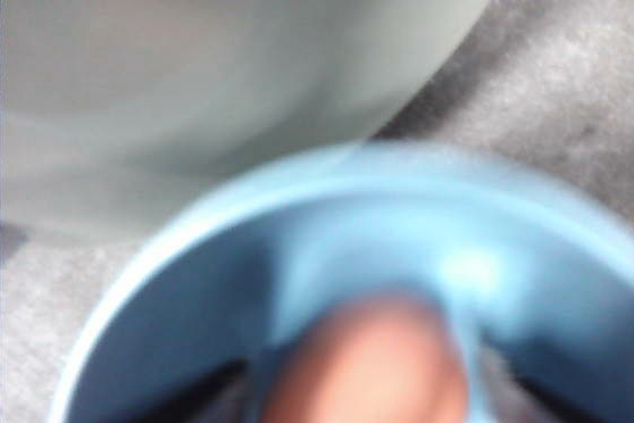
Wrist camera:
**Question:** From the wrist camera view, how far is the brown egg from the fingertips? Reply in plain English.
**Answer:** 2.6 cm away.

